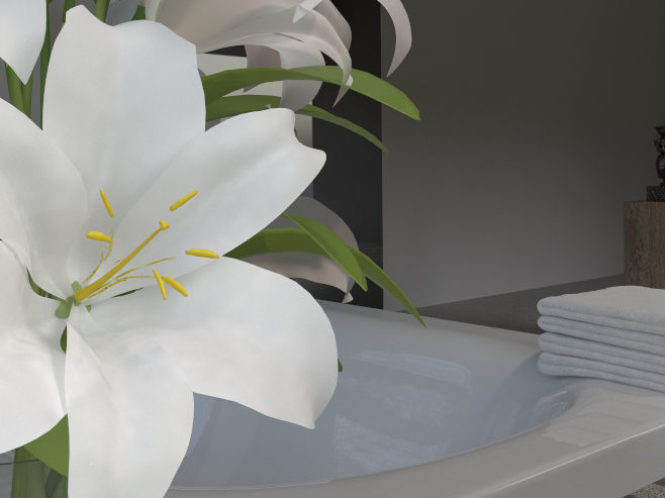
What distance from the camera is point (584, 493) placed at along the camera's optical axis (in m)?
1.20

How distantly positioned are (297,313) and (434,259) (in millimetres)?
5316

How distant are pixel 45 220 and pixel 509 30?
6023mm

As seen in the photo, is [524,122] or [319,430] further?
[524,122]

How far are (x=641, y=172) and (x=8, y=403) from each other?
7484mm

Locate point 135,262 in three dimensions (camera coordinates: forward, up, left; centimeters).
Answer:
(39, -1, 9)

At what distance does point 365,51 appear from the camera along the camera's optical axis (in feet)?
16.9

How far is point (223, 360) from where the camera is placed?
0.36m

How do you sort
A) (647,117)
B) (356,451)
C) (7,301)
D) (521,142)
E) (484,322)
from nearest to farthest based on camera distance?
(7,301)
(356,451)
(484,322)
(521,142)
(647,117)

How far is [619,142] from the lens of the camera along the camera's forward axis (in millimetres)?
7031

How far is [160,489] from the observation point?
1.04 ft

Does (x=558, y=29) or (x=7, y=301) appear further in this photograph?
(x=558, y=29)

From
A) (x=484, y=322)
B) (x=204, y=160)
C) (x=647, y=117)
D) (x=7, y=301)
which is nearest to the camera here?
(x=7, y=301)

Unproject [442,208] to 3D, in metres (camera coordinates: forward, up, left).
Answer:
(5.68, 0.26, -0.69)

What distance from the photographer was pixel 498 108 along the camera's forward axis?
237 inches

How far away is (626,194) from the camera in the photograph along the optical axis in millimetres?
7138

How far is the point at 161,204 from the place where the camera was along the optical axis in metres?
0.38

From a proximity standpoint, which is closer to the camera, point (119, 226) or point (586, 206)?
point (119, 226)

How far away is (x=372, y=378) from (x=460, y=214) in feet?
12.5

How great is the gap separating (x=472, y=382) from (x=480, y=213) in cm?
413

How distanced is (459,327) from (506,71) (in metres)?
4.28

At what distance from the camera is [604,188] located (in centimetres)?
693

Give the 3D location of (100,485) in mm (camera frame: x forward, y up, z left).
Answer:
(305, -79, 78)
